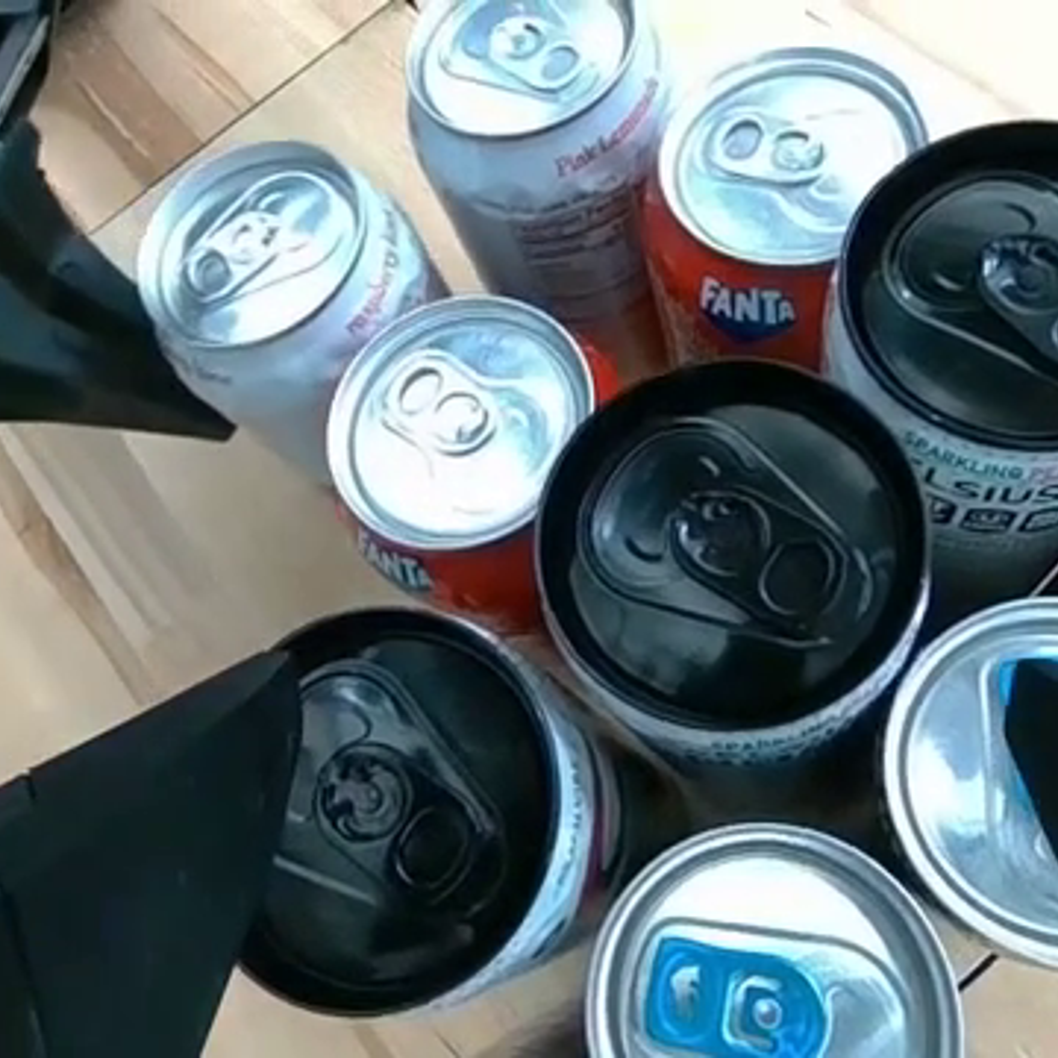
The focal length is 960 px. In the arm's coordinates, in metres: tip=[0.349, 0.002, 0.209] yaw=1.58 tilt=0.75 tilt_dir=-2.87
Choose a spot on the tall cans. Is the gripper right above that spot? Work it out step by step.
Tall cans: pixel (733, 545)
Where the gripper would land: (703, 718)
Offset right in the picture ≈ 0.005 m
Offset up in the picture ≈ 0.024 m
Picture right, in the arm's axes = (cos(yaw), sin(yaw)) = (cos(1.58), sin(1.58)) = (-0.009, 1.000)
Picture up, in the arm's axes = (-sin(yaw), cos(yaw)) = (-1.000, -0.009)
Move = offset right * picture right + offset up * picture up = 0.005 * (-0.009, 1.000) + 0.024 * (-1.000, -0.009) = (-0.024, 0.005) m
Target = tip + move = (0.349, 0.002) + (-0.024, 0.005) = (0.325, 0.007) m
Length of the move = sqrt((-0.024)^2 + 0.005^2) = 0.025 m
Lined up (within 0.02 m)? 0.025 >= 0.02, so no
